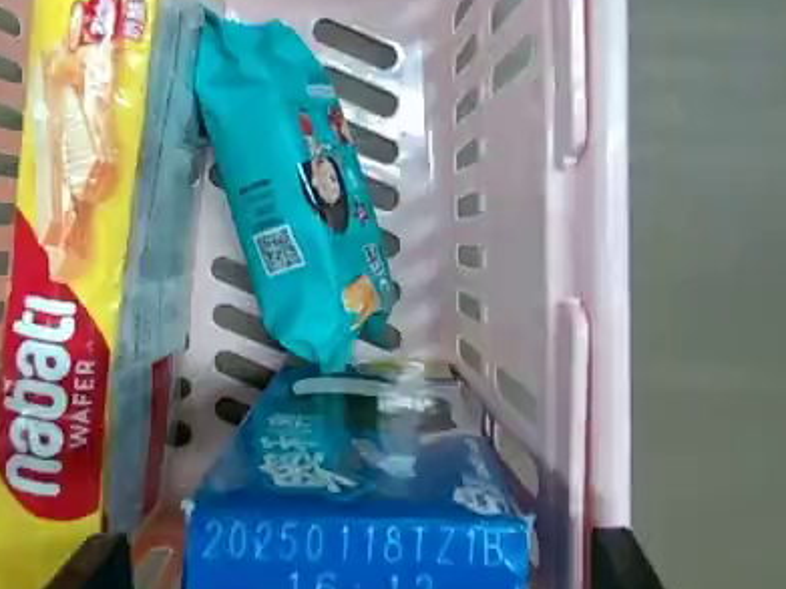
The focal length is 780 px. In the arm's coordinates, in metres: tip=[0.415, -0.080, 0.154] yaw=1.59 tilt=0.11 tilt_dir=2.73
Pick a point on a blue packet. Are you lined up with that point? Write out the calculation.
Blue packet: at (352, 571)
Where the gripper would land: (368, 535)
Offset right in the image ≈ -0.002 m
Offset up in the image ≈ 0.004 m
Image right, in the arm's axes = (cos(yaw), sin(yaw)) = (cos(1.59), sin(1.59)) = (-0.019, 1.000)
Image up, in the arm's axes = (-sin(yaw), cos(yaw)) = (-1.000, -0.019)
Move = offset right × image right + offset up × image up = -0.002 × (-0.019, 1.000) + 0.004 × (-1.000, -0.019) = (-0.004, -0.002) m
New position = tip + move = (0.415, -0.080) + (-0.004, -0.002) = (0.411, -0.082) m
Length of the move = √((-0.004)² + (-0.002)²) = 0.004 m
Lined up (within 0.02 m)? 0.004 < 0.02, so yes
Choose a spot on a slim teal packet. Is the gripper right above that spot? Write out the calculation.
Slim teal packet: at (298, 208)
Where the gripper would land: (368, 535)
Offset right in the image ≈ -0.023 m
Offset up in the image ≈ 0.070 m
Image right, in the arm's axes = (cos(yaw), sin(yaw)) = (cos(1.59), sin(1.59)) = (-0.019, 1.000)
Image up, in the arm's axes = (-sin(yaw), cos(yaw)) = (-1.000, -0.019)
Move = offset right × image right + offset up × image up = -0.023 × (-0.019, 1.000) + 0.070 × (-1.000, -0.019) = (-0.070, -0.024) m
New position = tip + move = (0.415, -0.080) + (-0.070, -0.024) = (0.345, -0.104) m
Length of the move = √((-0.070)² + (-0.024)²) = 0.074 m
Lined up (within 0.02 m)? 0.074 ≥ 0.02, so no
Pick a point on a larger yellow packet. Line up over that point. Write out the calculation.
Larger yellow packet: at (77, 222)
Where the gripper would land: (368, 535)
Offset right in the image ≈ -0.076 m
Offset up in the image ≈ 0.065 m
Image right, in the arm's axes = (cos(yaw), sin(yaw)) = (cos(1.59), sin(1.59)) = (-0.019, 1.000)
Image up, in the arm's axes = (-sin(yaw), cos(yaw)) = (-1.000, -0.019)
Move = offset right × image right + offset up × image up = -0.076 × (-0.019, 1.000) + 0.065 × (-1.000, -0.019) = (-0.064, -0.077) m
New position = tip + move = (0.415, -0.080) + (-0.064, -0.077) = (0.351, -0.157) m
Length of the move = √((-0.064)² + (-0.077)²) = 0.100 m
Lined up before moving (within 0.02 m)? 0.100 ≥ 0.02, so no
